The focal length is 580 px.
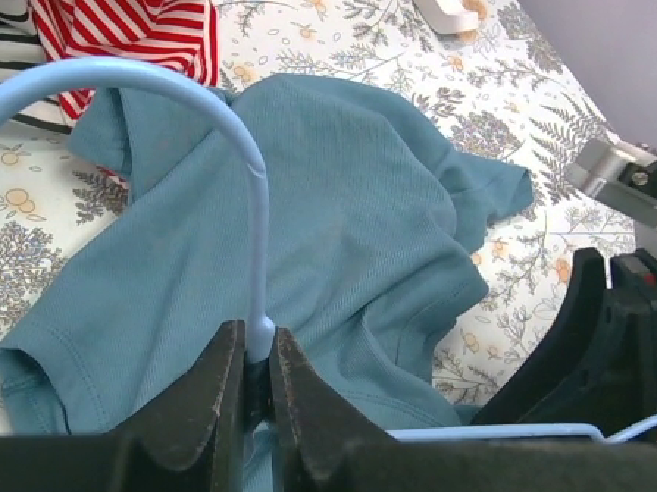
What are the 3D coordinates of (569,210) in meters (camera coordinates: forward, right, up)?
(0.525, 0.207, 0.030)

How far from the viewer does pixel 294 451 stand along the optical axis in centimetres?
7.1

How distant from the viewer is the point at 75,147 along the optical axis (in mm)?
291

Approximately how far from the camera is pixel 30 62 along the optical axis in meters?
0.32

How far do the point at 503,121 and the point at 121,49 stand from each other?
341 millimetres

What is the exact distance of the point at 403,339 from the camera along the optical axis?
0.34m

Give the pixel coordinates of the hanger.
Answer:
(259,257)

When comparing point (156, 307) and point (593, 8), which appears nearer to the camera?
point (156, 307)

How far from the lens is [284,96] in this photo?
35.8 centimetres

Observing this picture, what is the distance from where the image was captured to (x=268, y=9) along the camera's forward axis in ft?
1.47

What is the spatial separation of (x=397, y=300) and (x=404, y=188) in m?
0.08

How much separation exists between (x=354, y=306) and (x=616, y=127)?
46.3 centimetres

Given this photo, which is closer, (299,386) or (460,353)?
(299,386)

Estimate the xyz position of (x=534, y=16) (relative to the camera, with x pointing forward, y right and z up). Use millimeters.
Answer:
(674, 226, 253)

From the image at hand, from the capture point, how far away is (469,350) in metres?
0.40

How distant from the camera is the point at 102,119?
0.29m

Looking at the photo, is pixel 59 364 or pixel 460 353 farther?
pixel 460 353

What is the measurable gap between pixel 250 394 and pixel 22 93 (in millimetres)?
75
